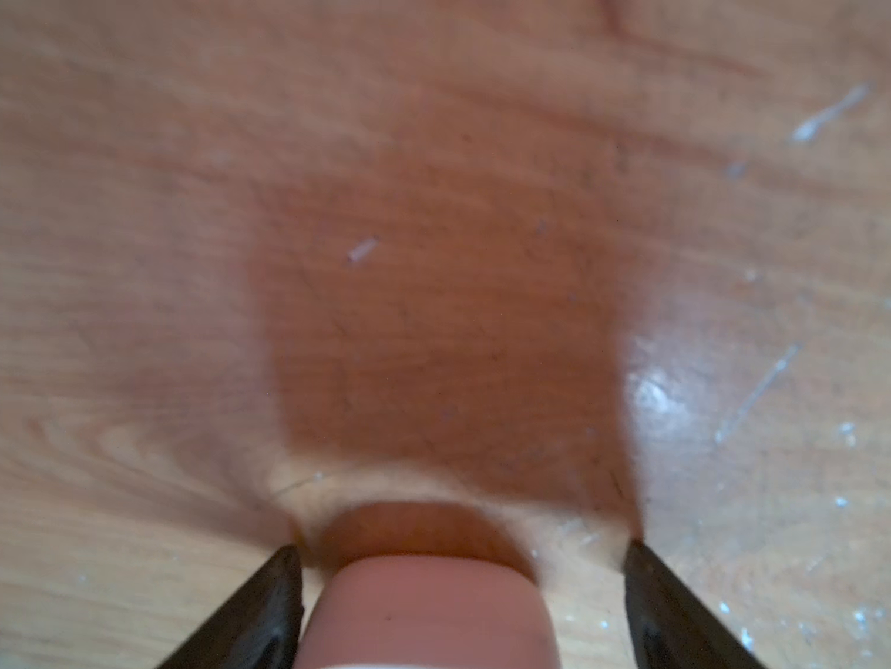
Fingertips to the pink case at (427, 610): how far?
1.7 centimeters
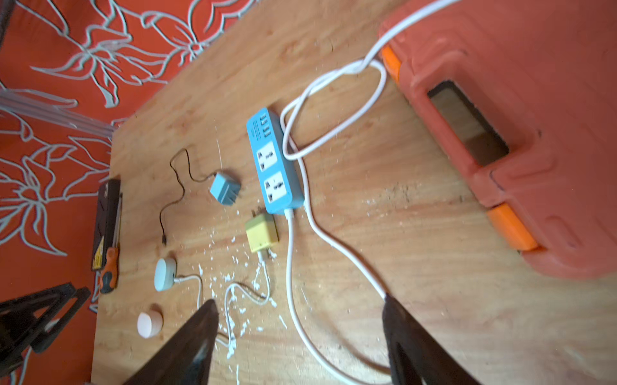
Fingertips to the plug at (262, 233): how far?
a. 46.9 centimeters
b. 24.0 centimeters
b.
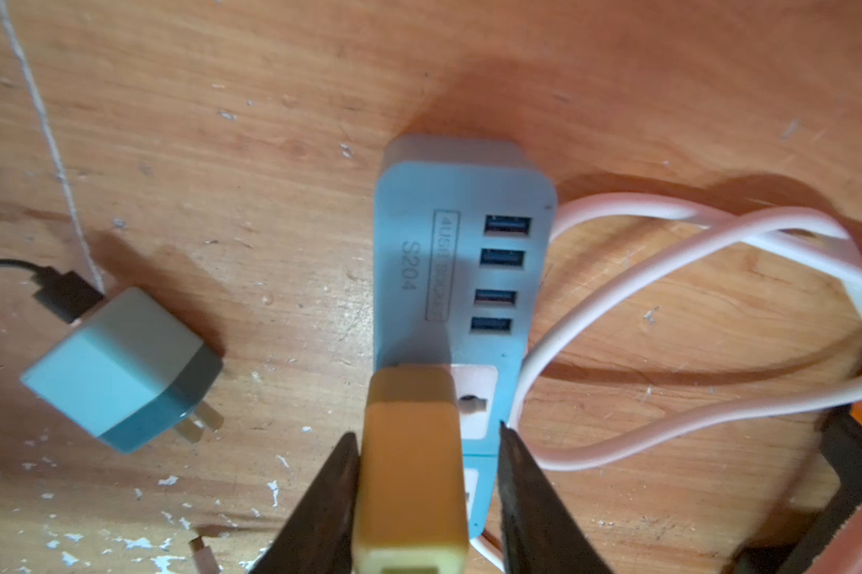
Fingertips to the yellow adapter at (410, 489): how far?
1.6 centimeters
